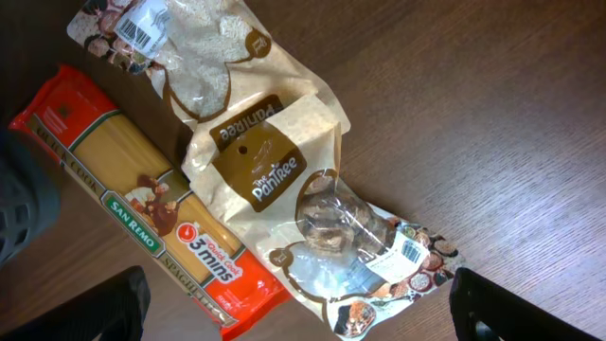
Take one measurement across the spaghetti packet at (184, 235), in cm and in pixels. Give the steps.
True size ≈ 30.4 cm
Edges: (38, 91), (264, 315)
Size in the image = √((264 − 38)² + (315 − 91)²) = 318 px
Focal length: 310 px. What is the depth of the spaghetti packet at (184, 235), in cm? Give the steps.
Depth = focal length × true size / size in the image = 310 × 30.4 / 318 = 29.6 cm
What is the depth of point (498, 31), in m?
0.266
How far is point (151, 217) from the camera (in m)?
0.292
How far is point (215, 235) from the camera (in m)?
0.295
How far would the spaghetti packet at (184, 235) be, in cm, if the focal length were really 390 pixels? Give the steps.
Depth = focal length × true size / size in the image = 390 × 30.4 / 318 = 37.3 cm
